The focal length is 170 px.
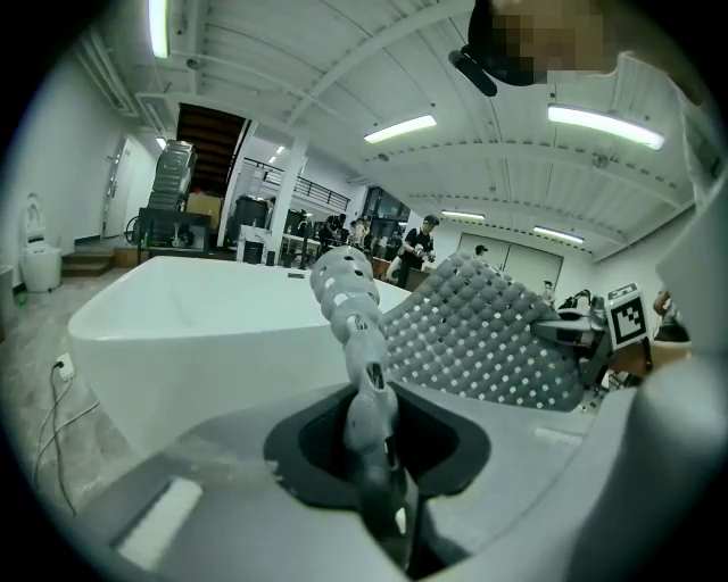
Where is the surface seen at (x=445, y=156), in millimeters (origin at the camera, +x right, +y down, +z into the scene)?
(1038, -1833, 1824)

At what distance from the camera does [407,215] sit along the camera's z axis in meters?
3.795

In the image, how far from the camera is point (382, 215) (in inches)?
159.64

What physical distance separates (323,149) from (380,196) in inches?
74.09

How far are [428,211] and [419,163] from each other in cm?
165.0

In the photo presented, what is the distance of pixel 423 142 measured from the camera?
5.703ft

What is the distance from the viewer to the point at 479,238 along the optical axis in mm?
3530

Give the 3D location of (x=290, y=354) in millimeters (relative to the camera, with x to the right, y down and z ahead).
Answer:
(-116, 93, 239)

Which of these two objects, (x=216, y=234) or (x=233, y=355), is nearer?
(x=233, y=355)

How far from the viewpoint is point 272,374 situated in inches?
8.82

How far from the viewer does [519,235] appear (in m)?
2.737

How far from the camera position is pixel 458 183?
7.434 feet

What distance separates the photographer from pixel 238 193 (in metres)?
2.423

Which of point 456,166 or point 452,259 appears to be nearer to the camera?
point 452,259

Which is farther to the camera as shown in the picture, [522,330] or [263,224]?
[263,224]

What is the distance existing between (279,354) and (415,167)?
3091mm

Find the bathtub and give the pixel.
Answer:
[192, 331]

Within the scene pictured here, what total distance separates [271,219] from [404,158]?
2265 millimetres
